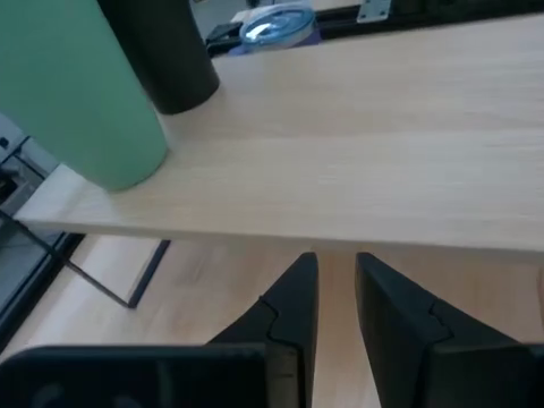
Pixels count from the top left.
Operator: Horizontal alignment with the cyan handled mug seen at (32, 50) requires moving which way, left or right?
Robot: Left
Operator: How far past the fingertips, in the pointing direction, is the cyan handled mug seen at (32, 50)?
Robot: Roughly 86 millimetres
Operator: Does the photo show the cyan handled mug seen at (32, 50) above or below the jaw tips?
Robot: Above
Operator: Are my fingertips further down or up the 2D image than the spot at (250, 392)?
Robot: Up
